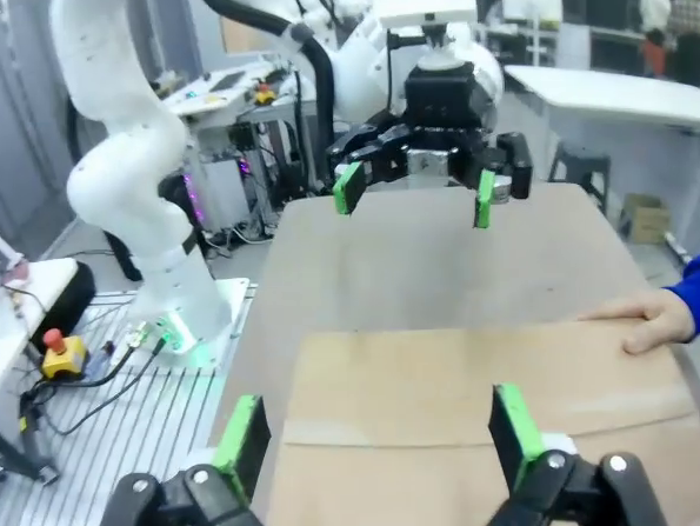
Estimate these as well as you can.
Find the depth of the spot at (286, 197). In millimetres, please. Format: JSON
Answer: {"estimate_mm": 2371}
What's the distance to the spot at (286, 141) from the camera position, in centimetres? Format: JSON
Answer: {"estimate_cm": 218.8}
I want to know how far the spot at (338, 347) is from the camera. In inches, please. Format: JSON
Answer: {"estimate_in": 14.7}
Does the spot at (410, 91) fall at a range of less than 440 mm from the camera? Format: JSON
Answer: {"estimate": true}
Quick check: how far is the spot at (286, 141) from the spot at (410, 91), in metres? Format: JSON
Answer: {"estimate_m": 1.961}
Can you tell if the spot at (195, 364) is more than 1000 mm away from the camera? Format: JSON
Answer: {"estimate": false}
